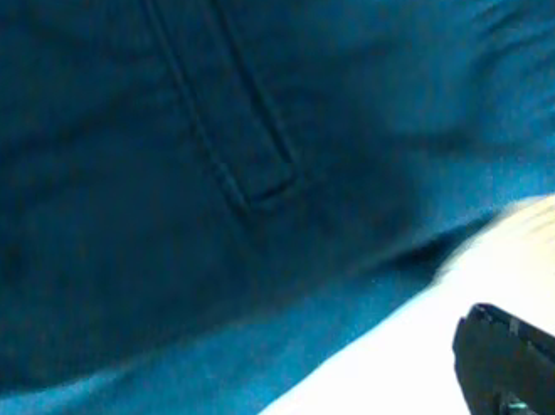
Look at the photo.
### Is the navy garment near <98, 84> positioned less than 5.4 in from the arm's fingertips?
yes

